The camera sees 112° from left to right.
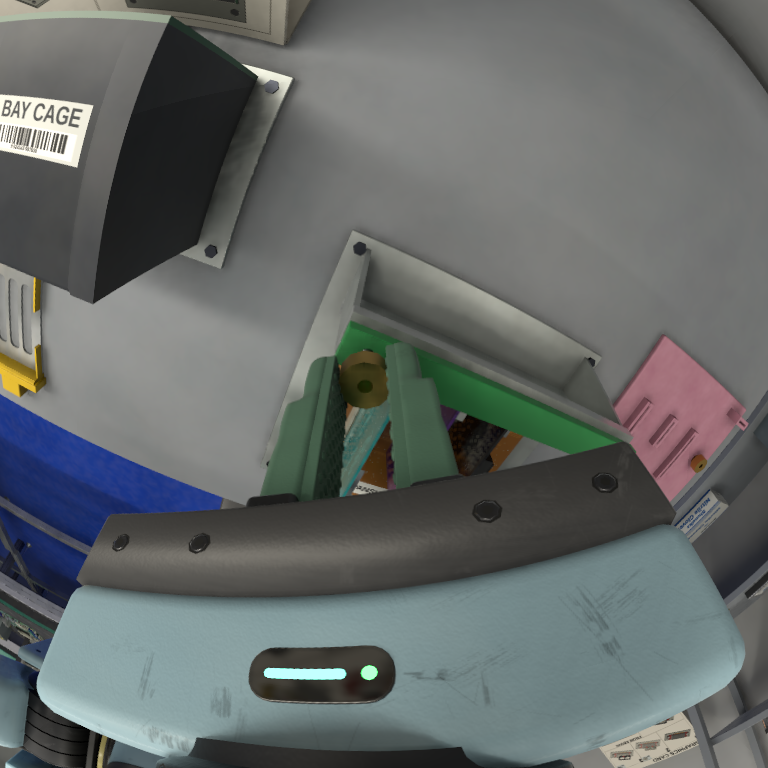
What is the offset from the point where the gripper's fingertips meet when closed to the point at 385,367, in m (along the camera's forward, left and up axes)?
(-0.012, -0.008, 0.001)

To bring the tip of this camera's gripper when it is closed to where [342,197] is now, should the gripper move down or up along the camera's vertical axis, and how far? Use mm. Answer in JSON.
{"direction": "up", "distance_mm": 108}

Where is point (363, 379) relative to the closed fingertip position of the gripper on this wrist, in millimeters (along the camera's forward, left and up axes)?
(-12, 0, -3)

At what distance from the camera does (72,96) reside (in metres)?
0.082

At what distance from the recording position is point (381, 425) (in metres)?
0.207

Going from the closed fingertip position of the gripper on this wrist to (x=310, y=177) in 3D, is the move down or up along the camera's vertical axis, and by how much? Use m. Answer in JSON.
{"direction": "up", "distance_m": 0.119}

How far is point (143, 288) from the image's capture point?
0.784ft

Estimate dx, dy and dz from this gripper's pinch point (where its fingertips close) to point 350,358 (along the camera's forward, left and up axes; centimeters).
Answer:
(-1.1, 0.5, 0.5)

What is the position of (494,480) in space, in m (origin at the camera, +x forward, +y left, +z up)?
(0.063, -0.019, -0.016)

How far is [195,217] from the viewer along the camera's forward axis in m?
0.198

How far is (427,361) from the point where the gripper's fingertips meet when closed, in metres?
0.029

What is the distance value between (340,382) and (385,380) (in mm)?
16

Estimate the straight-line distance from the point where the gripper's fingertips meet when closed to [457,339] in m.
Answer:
0.128

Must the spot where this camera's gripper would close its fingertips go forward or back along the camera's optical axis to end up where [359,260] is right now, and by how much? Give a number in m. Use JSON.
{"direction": "forward", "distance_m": 0.082}

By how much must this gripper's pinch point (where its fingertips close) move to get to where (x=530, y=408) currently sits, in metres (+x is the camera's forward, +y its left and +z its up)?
(0.028, -0.078, -0.017)

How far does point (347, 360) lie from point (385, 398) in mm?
20

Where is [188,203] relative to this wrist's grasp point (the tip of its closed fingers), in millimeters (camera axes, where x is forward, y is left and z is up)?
(26, 99, 93)

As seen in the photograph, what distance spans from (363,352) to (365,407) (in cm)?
2.1

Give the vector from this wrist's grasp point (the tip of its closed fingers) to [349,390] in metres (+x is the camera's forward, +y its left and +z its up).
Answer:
(-0.010, 0.006, -0.007)

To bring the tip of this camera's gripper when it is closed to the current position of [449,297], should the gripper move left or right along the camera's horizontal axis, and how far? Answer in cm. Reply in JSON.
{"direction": "right", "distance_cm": 5.0}
